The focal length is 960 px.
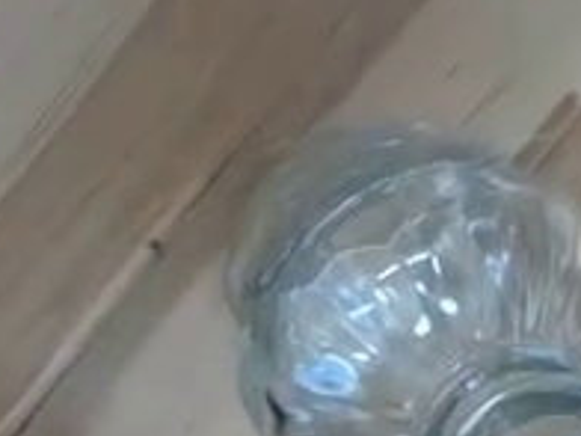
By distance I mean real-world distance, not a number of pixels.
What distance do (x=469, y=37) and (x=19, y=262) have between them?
0.289 ft

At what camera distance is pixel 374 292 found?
11.7 cm

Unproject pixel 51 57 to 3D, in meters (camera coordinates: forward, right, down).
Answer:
(0.164, -0.039, -0.026)

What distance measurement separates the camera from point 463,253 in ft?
0.385

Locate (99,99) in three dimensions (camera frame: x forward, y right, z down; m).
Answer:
(0.166, -0.031, -0.019)

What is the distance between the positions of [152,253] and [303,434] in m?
0.064

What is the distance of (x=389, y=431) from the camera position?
0.367ft

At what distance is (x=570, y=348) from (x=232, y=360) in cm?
8.0

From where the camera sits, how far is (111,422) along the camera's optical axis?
6.98 inches

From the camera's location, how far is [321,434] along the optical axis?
0.115 metres

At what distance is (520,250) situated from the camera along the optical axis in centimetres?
11.8

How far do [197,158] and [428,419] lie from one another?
7.7cm

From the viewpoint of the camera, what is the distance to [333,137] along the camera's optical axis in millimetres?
173

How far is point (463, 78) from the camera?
0.174 metres

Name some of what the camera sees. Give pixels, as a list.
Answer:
- clear faceted vase (422,324)
